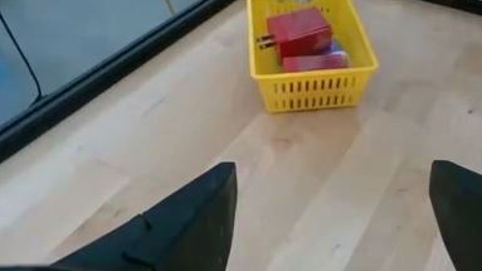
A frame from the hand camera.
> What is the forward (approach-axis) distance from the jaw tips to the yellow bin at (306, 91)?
Roughly 25 centimetres.
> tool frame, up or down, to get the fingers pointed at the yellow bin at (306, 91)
Down.
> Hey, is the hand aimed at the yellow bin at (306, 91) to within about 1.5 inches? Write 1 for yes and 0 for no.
0
